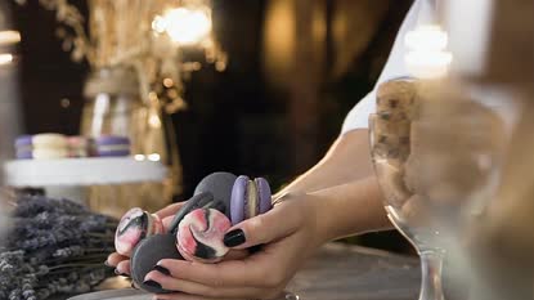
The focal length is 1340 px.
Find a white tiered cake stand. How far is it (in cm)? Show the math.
Location: (81, 174)
Edges: (5, 177), (167, 171)
Span in pixels = √((167 − 5)² + (177 − 171)²) = 162 px
True span ≈ 25.2 cm
Depth = focal length × true span ÷ span in pixels = 1340 × 25.2 ÷ 162 = 208.4 cm
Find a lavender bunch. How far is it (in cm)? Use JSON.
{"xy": [41, 256], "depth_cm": 137.4}
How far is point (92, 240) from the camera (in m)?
1.435
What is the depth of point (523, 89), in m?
0.695
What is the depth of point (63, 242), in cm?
141.6
